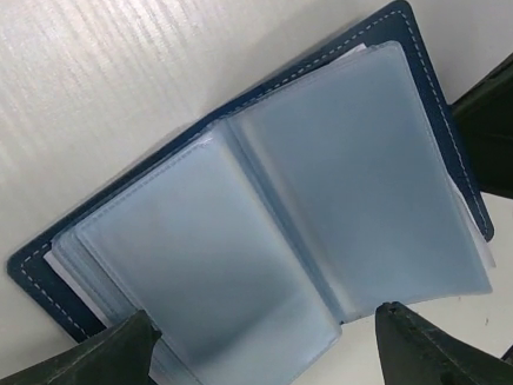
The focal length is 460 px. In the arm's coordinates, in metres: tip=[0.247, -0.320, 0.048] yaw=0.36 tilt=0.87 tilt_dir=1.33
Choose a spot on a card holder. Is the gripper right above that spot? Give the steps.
Card holder: at (265, 232)
Spot straight below the gripper: (245, 302)
Gap right in the image ~ 0.008 m
Gap up in the image ~ 0.024 m
Image right, in the arm's axes = (cos(yaw), sin(yaw)) = (cos(0.36), sin(0.36)) = (0.936, 0.352)
Image up, in the arm's axes = (-sin(yaw), cos(yaw)) = (-0.352, 0.936)
Move = gap right * image right + gap up * image up = 0.008 * (0.936, 0.352) + 0.024 * (-0.352, 0.936) = (-0.001, 0.025) m
Goal = tip + move = (0.247, -0.320) + (-0.001, 0.025) = (0.246, -0.295) m
Distance to move = sqrt((-0.001)**2 + 0.025**2) = 0.025 m
Lined up (within 0.02 m)? 0.025 >= 0.02, so no
